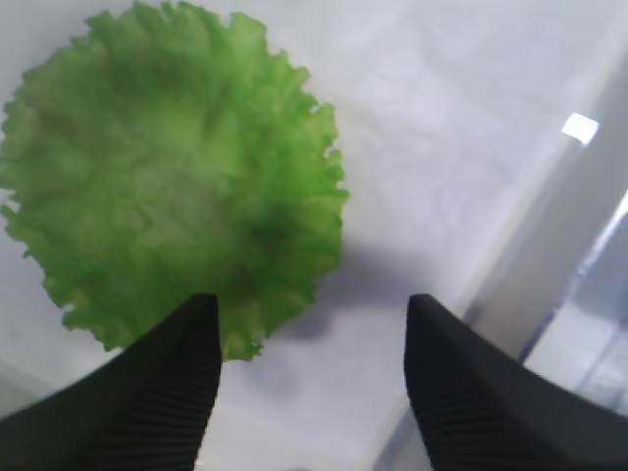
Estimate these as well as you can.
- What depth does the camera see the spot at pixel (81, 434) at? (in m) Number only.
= 0.06
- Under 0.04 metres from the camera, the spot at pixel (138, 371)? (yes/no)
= No
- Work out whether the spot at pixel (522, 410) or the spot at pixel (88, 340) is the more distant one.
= spot at pixel (88, 340)
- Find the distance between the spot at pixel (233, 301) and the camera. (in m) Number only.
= 0.16
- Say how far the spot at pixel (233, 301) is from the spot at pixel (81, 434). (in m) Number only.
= 0.10
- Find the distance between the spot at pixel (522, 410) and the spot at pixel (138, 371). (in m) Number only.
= 0.06
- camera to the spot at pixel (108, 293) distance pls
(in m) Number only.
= 0.17
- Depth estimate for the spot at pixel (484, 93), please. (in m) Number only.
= 0.15
